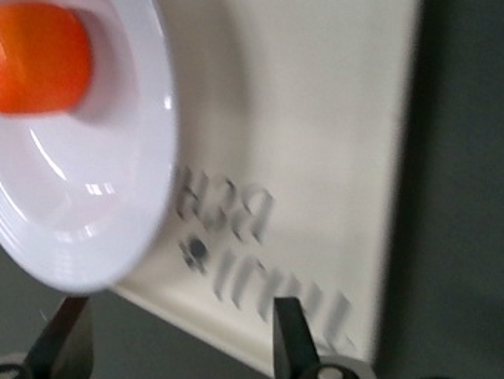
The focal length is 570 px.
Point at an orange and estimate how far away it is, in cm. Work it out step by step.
Position in the image: (30, 58)
Edges: (30, 2), (30, 112)
Apparent size = 112 - 2 = 110 px
Actual size ≈ 6.1 cm
Depth = focal length · actual size / apparent size = 570 · 6.1 / 110 = 31.6 cm
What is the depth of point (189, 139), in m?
0.303
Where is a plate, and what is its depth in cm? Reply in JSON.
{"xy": [72, 186], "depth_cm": 36.4}
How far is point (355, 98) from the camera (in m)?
0.238
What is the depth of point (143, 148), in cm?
29.0
